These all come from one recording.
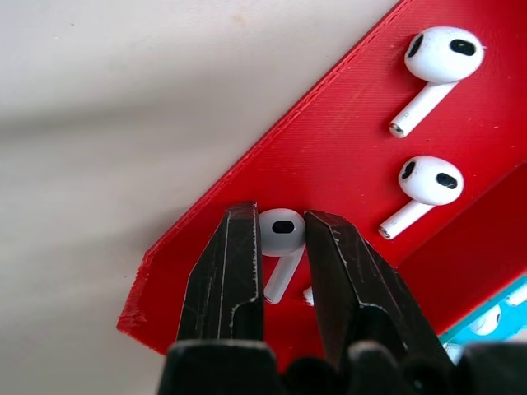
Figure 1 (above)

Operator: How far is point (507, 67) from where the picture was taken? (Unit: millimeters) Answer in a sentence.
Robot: The distance from the camera to point (507, 67) is 99 millimeters.
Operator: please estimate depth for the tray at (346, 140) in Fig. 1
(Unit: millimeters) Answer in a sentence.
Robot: The tray at (346, 140) in Fig. 1 sits 101 millimeters from the camera.
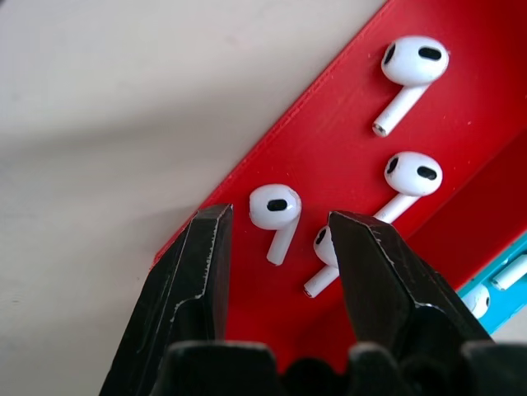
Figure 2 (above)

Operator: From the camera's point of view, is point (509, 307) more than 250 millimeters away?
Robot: no
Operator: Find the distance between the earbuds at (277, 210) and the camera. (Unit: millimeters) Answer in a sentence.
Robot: Relative to the camera, the earbuds at (277, 210) sits at a depth of 104 millimeters.
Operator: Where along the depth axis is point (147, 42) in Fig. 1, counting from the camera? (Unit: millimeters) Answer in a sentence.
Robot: Point (147, 42) in Fig. 1 sits 87 millimeters from the camera.
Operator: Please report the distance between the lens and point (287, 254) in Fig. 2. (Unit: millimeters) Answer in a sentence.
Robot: Point (287, 254) in Fig. 2 lies at roughly 123 millimeters from the camera.
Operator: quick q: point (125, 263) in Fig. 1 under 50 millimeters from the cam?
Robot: no
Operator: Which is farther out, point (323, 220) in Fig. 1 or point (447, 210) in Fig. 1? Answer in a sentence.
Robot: Of point (323, 220) in Fig. 1 and point (447, 210) in Fig. 1, the more distant from the viewpoint is point (447, 210) in Fig. 1.
